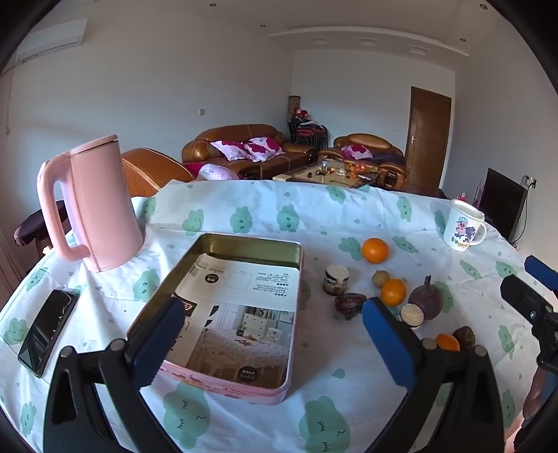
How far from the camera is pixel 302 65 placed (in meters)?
3.443

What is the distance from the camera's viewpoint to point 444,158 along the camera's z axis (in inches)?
116.52

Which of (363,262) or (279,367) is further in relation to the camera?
(363,262)

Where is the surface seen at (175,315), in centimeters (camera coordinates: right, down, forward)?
(-4.6, 3.7, 9.0)

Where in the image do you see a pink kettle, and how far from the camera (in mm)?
[94,206], 240 mm

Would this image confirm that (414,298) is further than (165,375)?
Yes

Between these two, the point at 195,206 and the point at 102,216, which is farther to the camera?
the point at 195,206

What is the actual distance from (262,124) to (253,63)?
1193 mm

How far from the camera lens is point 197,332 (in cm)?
20.7

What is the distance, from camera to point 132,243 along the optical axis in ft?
1.052

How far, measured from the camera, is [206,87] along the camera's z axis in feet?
7.432

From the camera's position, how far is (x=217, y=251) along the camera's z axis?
0.319 meters

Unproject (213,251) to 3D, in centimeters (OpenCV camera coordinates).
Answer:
(-9.2, 2.0, 32.0)

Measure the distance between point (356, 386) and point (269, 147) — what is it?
3.100m

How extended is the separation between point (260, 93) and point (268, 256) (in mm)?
3865

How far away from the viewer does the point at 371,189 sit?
1.521 ft

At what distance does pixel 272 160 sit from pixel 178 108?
1416 mm

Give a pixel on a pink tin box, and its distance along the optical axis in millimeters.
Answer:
[223,385], 130 millimeters

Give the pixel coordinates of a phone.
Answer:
[47,331]

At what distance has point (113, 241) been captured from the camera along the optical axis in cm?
28.3
